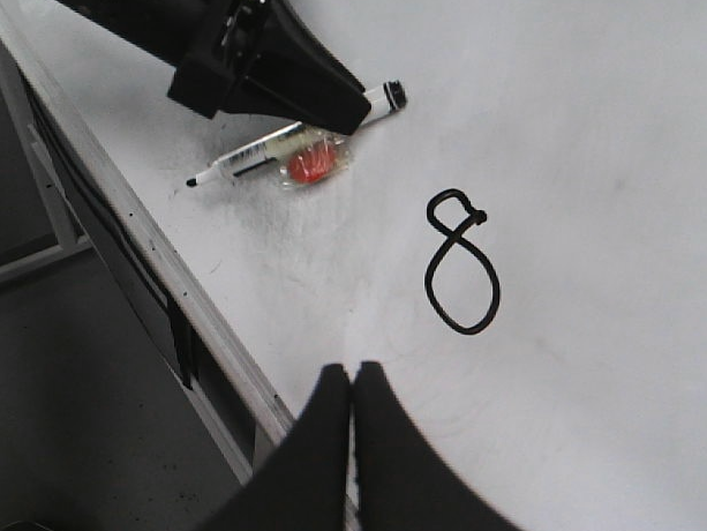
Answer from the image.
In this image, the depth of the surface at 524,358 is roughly 26.3 cm.
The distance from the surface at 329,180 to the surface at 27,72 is 30.8 cm.
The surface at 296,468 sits 7.9 cm from the camera.
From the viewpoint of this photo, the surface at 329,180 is 32.2 cm away.
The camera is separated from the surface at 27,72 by 46.1 cm.
